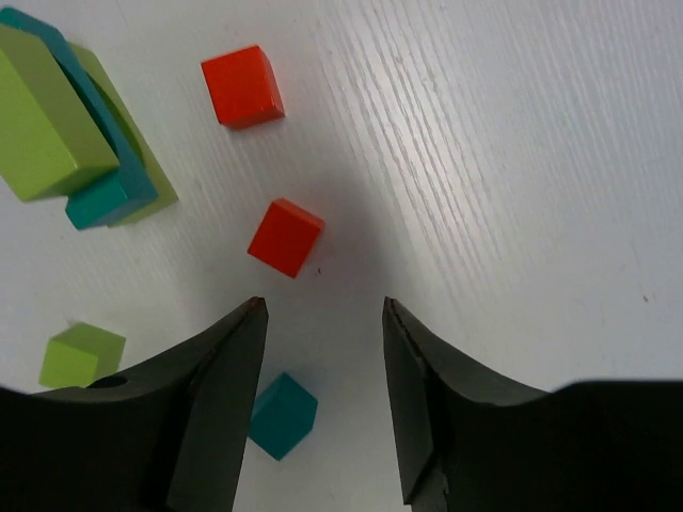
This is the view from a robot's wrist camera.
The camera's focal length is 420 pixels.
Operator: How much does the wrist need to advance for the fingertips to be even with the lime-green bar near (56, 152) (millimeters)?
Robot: 28 millimeters
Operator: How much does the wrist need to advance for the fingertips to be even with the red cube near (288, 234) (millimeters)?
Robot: 40 millimeters
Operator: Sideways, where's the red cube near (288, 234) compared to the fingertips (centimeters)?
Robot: 1.6 centimeters to the left
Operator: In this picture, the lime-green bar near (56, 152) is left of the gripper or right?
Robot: left
